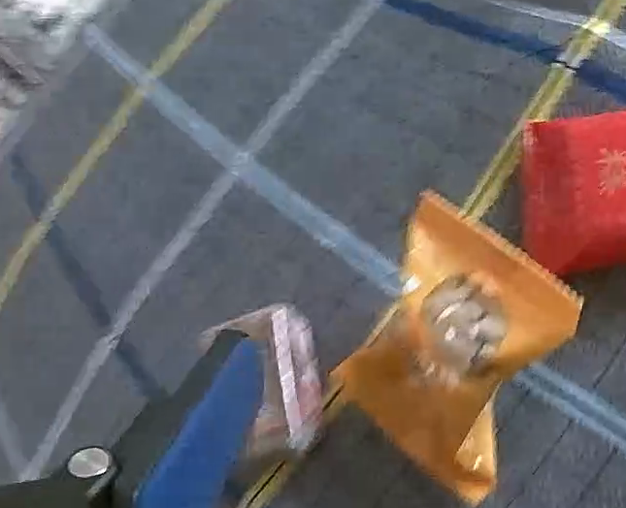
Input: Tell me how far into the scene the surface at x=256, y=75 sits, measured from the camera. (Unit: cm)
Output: Roughly 29.3 centimeters from the viewpoint.
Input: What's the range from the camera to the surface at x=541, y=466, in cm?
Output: I'd say 16.8 centimeters.
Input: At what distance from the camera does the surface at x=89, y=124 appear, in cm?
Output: That's 35.7 centimeters.
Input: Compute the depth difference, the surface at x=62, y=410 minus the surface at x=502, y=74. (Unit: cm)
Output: 6.1 centimeters.
